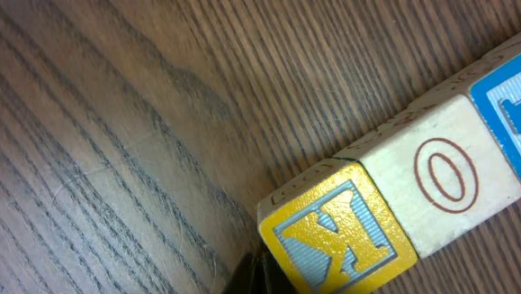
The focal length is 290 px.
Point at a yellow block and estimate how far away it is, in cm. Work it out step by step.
Pixel: (334, 235)
Opposite edges: (282, 268), (384, 201)
Apparent span = √((384 - 282)² + (268 - 201)²) = 122 px
True span ≈ 3.2 cm
Distance = focal length × true span / apparent span = 290 × 3.2 / 122 = 7.6 cm
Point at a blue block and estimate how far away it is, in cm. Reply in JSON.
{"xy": [509, 94], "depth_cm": 7.5}
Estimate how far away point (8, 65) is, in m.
0.10
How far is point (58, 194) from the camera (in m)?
0.10
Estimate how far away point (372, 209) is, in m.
0.08
